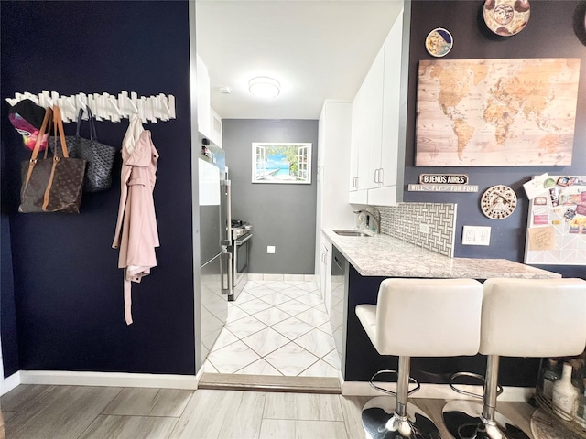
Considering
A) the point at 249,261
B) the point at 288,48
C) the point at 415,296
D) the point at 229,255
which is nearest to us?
the point at 415,296

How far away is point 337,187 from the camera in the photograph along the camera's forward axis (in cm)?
315

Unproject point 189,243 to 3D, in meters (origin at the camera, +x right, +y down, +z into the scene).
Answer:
(-0.69, 0.16, 1.57)

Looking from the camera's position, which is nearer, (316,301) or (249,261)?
(316,301)

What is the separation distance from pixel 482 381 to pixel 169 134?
2.66m

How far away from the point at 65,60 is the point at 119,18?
1.44 ft

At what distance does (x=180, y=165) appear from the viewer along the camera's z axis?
1.53 meters

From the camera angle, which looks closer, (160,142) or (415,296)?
(415,296)

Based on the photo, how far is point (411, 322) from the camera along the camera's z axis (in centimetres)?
109

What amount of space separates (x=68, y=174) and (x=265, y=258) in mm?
2821

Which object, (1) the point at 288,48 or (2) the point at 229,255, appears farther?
(2) the point at 229,255

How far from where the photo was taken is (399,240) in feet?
7.52

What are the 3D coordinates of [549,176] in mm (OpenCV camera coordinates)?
(1583, -262, 1443)

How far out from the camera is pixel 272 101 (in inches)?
121

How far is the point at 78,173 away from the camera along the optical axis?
4.40 feet

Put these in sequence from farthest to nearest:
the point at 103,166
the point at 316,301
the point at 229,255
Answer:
the point at 316,301, the point at 229,255, the point at 103,166

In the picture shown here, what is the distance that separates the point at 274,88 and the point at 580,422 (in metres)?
3.40

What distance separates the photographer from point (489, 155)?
1451 mm

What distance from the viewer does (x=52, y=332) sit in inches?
63.7

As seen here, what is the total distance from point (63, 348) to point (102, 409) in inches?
20.4

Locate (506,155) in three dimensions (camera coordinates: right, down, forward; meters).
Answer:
(1.32, -0.39, 1.44)

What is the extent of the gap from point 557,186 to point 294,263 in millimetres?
3054

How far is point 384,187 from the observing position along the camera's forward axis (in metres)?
1.83
